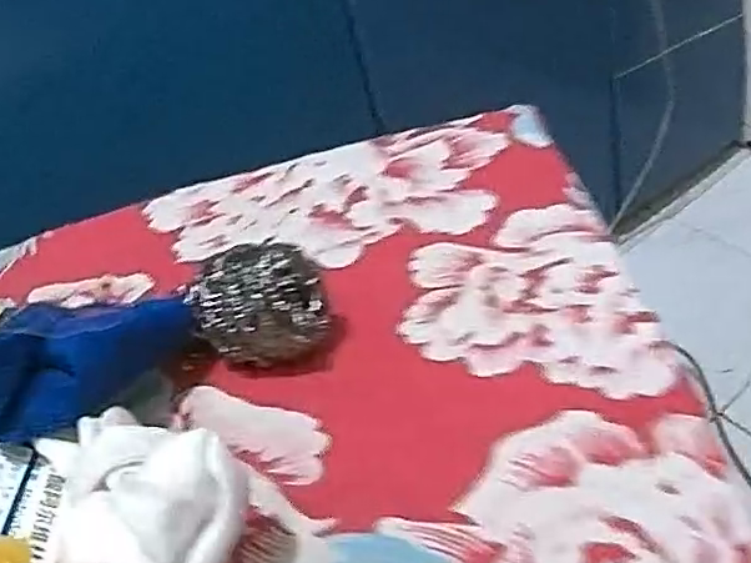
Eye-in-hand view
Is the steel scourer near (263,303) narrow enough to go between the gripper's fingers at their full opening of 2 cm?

no

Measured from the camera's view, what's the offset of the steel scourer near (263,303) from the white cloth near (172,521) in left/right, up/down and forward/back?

right 2.0 cm; up 6.1 cm; forward 6.4 cm

